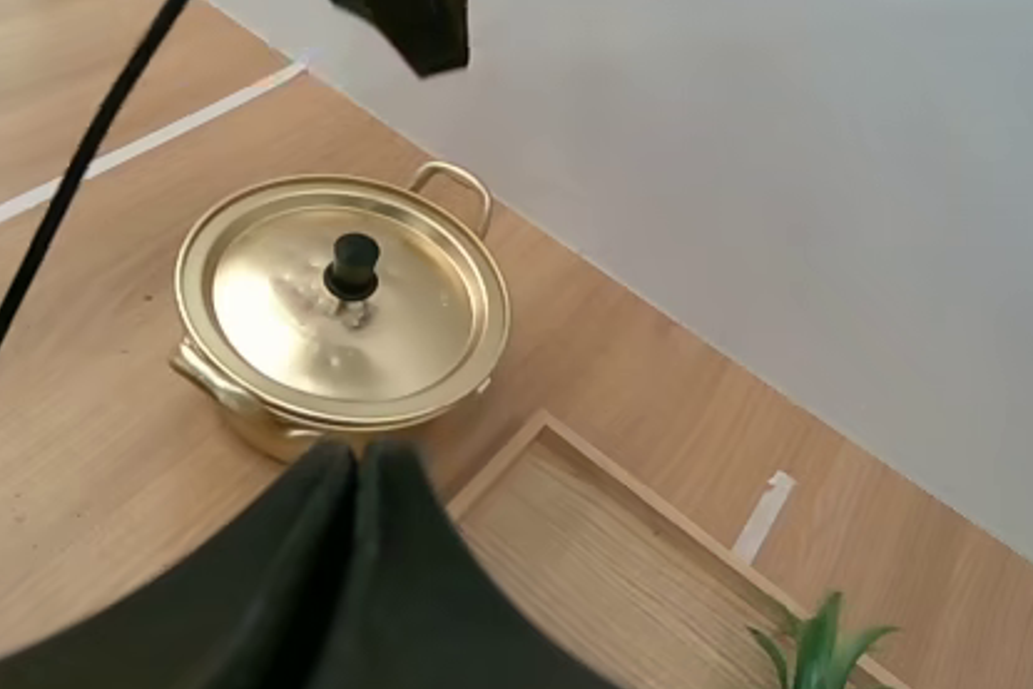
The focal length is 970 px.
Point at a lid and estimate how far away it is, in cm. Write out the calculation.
Pixel: (337, 294)
Edges: (180, 302), (506, 302)
Size in pixels = 506 - 180 = 326 px
Physical size ≈ 16.5 cm
Depth = focal length * physical size / size in pixels = 970 * 16.5 / 326 = 49.1 cm
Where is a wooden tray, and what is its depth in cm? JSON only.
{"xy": [603, 565], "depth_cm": 48.4}
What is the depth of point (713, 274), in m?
0.61
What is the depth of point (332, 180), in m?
0.55
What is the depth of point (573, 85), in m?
0.60
